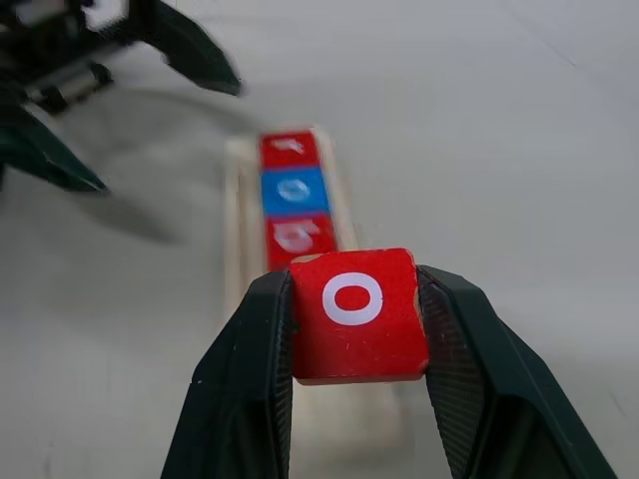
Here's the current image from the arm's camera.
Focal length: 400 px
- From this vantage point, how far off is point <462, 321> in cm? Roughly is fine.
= 7
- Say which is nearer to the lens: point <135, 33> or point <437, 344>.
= point <437, 344>
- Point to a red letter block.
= <355, 315>
